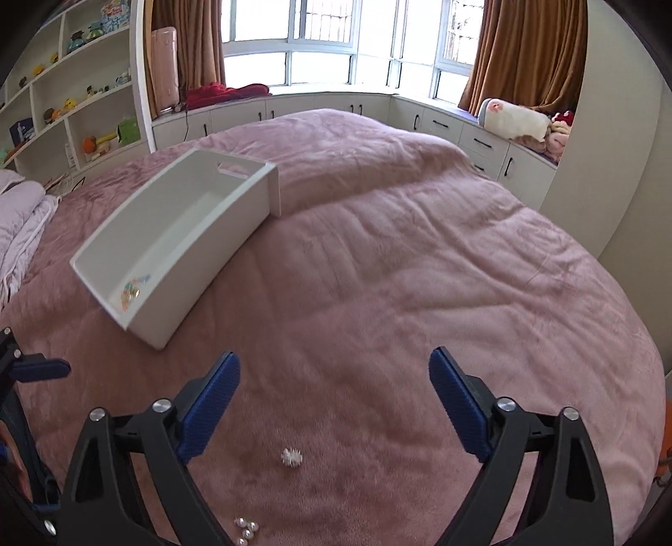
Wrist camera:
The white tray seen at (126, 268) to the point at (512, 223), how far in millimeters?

about 780 mm

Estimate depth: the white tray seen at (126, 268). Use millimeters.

about 311 mm

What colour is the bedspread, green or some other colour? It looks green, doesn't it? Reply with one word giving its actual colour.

Pink

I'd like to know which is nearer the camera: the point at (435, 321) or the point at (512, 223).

the point at (435, 321)

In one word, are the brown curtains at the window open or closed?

Open

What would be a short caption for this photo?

Robot grippers over a bed with small trinkets

